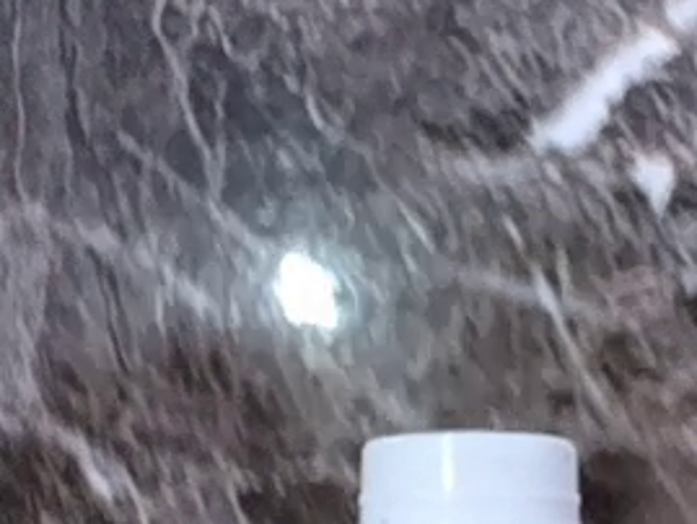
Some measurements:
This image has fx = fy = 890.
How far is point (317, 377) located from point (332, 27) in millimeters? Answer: 53 millimeters
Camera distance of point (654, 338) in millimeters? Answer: 105 millimeters
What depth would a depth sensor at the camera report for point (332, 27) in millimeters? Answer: 131 millimeters
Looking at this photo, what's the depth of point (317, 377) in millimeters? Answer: 113 millimeters
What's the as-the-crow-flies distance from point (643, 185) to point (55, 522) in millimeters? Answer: 92 millimeters
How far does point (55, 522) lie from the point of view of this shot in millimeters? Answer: 115 millimeters
